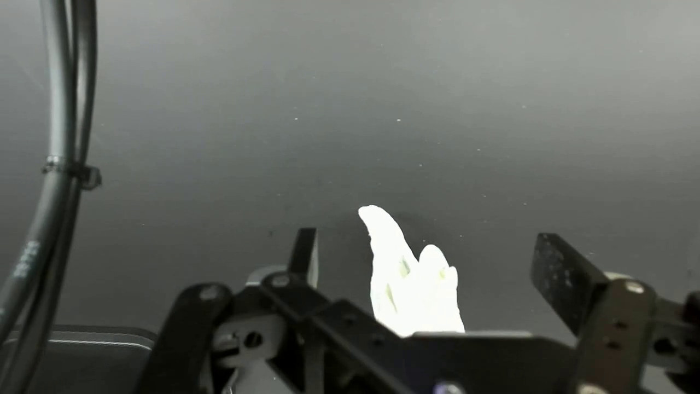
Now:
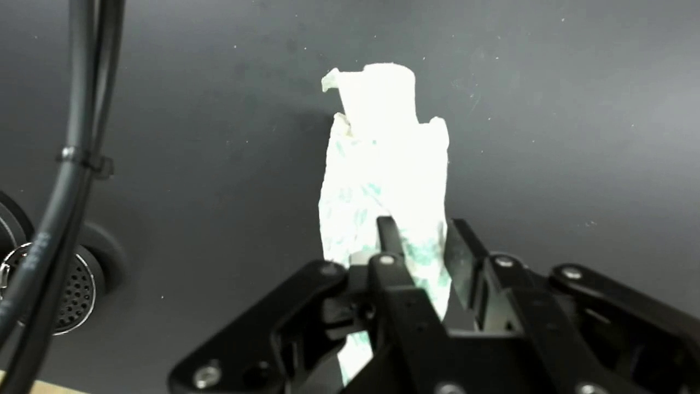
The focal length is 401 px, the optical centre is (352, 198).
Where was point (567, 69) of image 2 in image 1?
[538, 142]
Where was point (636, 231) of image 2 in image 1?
[630, 250]
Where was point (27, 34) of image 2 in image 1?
[137, 224]
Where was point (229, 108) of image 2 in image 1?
[286, 238]
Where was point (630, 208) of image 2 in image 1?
[621, 233]
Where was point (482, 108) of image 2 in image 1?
[476, 188]
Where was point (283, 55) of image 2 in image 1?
[314, 191]
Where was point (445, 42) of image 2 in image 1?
[434, 149]
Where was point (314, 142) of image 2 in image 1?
[353, 246]
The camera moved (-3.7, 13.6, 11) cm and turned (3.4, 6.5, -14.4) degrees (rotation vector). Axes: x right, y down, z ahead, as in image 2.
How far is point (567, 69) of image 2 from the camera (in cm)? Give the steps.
Match in image 1: (538, 142)
Lens distortion: small
With the camera's turn undone = (538, 142) rotated by (-3.4, -6.5, 14.4) degrees = (490, 208)
Parallax in y = 208 - 69 = 139 px
Pixels from centre = 208 - 198 = 10 px
Depth = (focal length * move down - pixels from centre * move ahead) / parallax = (401 * 13.6 - 10 * 11) / 139 = (5453.6 - 110) / 139 = 5343.6 / 139 = 38.4 cm
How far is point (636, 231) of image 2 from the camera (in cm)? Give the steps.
Match in image 1: (630, 250)
Lens distortion: small
With the camera's turn undone = (630, 250) rotated by (-3.4, -6.5, 14.4) degrees = (548, 329)
Parallax in y = 329 - 231 = 98 px
Pixels from centre = 329 - 198 = 131 px
Depth = (focal length * move down - pixels from centre * move ahead) / parallax = (401 * 13.6 - 131 * 11) / 98 = (5453.6 - 1441) / 98 = 4012.6 / 98 = 40.9 cm
